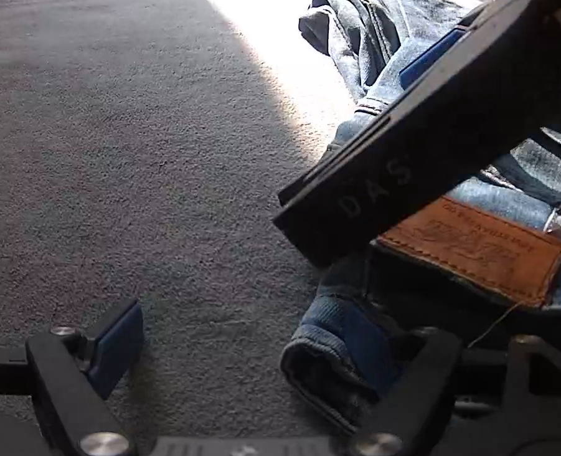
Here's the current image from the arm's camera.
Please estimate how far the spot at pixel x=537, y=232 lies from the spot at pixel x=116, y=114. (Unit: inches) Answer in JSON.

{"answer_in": 8.7}

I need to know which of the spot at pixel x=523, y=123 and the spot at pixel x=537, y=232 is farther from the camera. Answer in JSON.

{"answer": "spot at pixel x=537, y=232"}

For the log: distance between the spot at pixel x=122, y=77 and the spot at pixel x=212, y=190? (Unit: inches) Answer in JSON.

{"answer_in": 4.9}

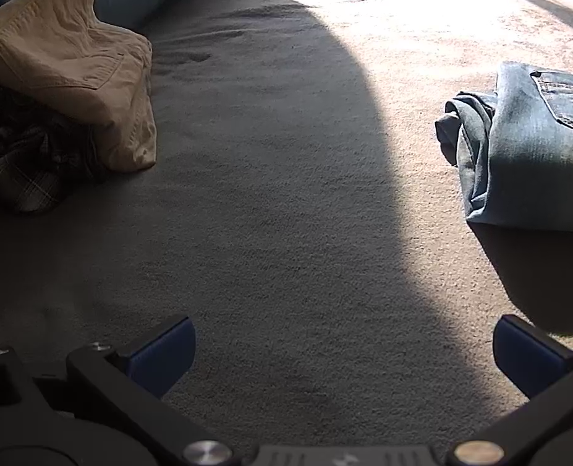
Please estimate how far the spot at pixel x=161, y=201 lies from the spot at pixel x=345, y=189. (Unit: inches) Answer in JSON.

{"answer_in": 6.0}

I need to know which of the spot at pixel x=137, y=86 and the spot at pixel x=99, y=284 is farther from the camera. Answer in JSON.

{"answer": "spot at pixel x=137, y=86"}

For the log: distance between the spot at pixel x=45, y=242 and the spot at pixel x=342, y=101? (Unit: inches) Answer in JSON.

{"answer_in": 12.5}

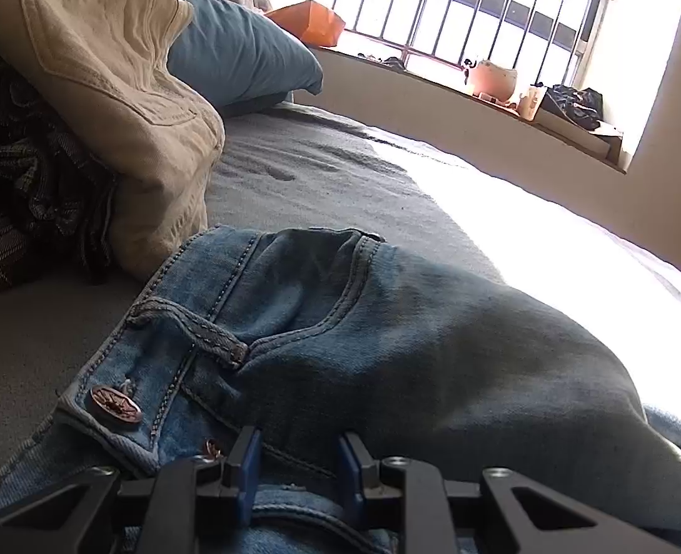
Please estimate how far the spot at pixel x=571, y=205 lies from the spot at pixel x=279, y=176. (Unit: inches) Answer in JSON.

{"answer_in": 52.1}

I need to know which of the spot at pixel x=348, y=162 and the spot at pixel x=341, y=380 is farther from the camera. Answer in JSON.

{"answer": "spot at pixel x=348, y=162"}

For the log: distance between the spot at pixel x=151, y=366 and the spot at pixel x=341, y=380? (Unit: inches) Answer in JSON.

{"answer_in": 2.6}

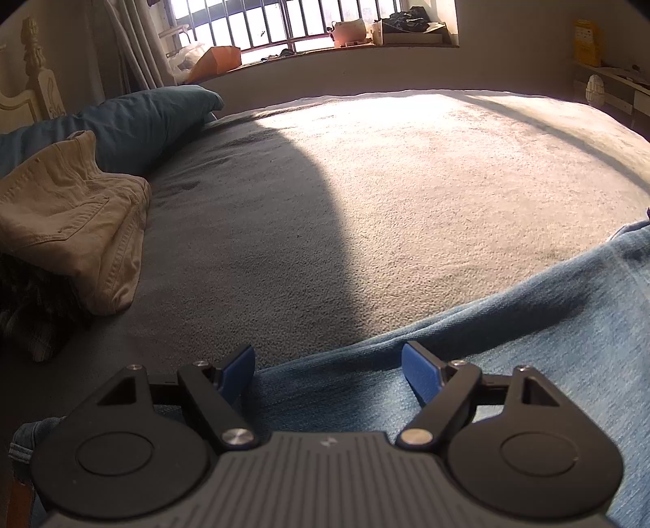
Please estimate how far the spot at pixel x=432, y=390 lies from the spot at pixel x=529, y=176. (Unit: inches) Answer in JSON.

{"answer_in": 11.7}

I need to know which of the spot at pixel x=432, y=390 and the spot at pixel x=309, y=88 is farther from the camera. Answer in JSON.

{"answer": "spot at pixel x=309, y=88"}

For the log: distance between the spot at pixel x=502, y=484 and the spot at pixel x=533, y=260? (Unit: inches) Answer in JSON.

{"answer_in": 7.5}

